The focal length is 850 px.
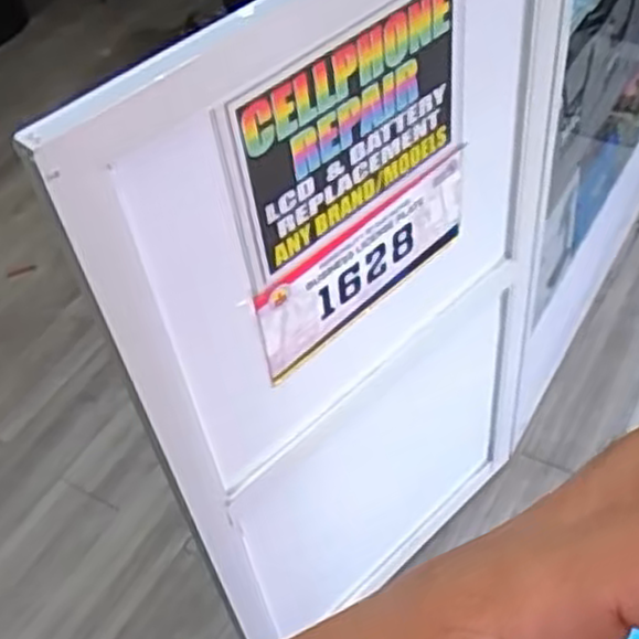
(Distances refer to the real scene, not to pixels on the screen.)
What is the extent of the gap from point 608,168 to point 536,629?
1496 millimetres

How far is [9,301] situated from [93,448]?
0.51m

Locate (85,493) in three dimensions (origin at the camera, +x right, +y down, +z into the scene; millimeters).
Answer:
(-450, 335, 1636)

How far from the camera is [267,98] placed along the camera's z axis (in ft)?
2.25

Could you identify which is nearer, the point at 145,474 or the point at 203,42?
the point at 203,42

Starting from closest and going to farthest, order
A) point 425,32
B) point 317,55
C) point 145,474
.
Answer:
1. point 317,55
2. point 425,32
3. point 145,474

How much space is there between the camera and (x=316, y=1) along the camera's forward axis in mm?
671

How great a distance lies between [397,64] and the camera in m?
0.78

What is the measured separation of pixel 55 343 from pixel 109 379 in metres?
0.16

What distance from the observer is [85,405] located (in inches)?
68.57

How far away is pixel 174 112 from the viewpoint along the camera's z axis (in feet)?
2.03

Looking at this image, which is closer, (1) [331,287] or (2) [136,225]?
(2) [136,225]

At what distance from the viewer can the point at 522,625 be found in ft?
0.48

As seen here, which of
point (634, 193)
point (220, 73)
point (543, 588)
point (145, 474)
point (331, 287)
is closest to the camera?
point (543, 588)

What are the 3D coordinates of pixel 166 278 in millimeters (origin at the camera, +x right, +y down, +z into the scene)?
(-128, -34, 716)

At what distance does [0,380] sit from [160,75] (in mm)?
1361

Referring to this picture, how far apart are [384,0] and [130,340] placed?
1.163 feet

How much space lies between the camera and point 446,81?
84.0 centimetres

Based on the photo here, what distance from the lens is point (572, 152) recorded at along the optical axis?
1.19m

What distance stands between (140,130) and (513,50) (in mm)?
480

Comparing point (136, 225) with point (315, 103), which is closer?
point (136, 225)

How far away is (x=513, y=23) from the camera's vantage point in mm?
889

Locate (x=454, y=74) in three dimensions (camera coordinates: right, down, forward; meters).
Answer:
(0.132, -0.240, 0.842)
